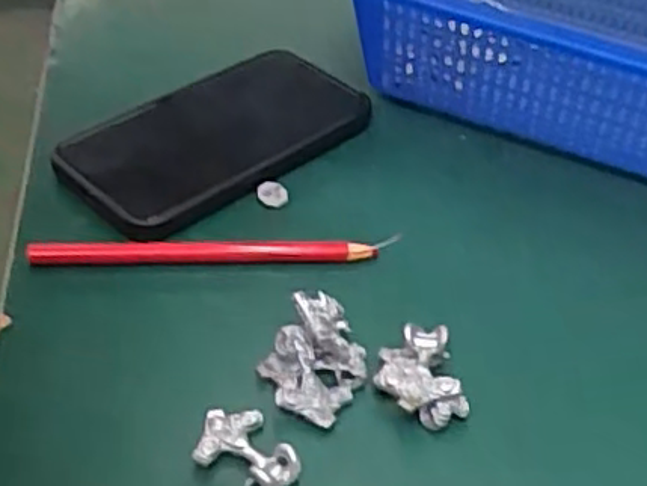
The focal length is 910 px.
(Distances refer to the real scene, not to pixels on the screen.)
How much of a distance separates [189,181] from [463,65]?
0.504 ft

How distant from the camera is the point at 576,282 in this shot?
42.0 centimetres

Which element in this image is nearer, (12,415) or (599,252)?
(12,415)

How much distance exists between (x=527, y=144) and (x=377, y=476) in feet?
0.72

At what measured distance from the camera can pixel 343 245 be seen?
0.41m

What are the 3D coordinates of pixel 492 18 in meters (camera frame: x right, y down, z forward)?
(0.077, -0.103, 0.415)

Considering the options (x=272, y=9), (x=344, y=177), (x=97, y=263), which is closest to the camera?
(x=97, y=263)

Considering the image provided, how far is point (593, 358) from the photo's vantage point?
395mm

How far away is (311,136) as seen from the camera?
459 millimetres

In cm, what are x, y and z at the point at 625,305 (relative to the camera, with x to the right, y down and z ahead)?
(13.9, 2.9, 41.6)

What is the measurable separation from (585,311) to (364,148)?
0.467 feet

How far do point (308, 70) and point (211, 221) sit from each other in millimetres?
122

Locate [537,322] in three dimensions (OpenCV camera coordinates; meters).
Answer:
(0.095, 0.035, 0.401)

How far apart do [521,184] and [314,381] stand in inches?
6.62

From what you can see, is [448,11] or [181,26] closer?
[448,11]

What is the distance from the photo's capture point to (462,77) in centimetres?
47.6

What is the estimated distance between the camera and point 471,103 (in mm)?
492

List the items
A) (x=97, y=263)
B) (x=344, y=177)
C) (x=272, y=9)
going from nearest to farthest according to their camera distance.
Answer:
(x=97, y=263) → (x=344, y=177) → (x=272, y=9)

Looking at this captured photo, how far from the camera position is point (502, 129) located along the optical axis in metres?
0.50

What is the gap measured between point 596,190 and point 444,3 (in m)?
0.13

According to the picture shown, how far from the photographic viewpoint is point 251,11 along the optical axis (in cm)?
93.0

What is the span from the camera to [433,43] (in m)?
0.45

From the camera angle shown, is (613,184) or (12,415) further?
(613,184)
